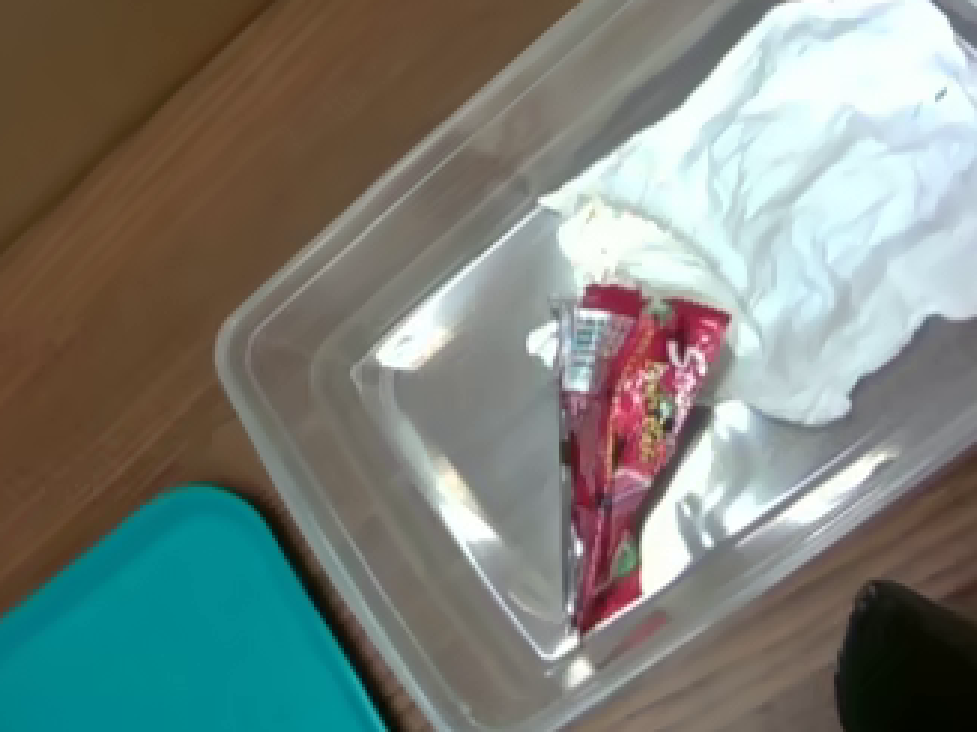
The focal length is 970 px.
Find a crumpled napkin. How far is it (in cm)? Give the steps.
Location: (829, 216)
Endpoints: (707, 79), (899, 353)
Size in the image = sqrt((899 - 707)^2 + (353 - 79)^2) = 335 px
True size ≈ 13.4 cm
Distance from the camera = focal length * true size / size in the image = 970 * 13.4 / 335 = 38.8 cm
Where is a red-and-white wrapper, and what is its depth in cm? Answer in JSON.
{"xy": [625, 443], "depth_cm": 36.2}
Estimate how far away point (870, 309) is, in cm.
36.7
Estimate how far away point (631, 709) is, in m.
0.39
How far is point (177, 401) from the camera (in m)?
0.51
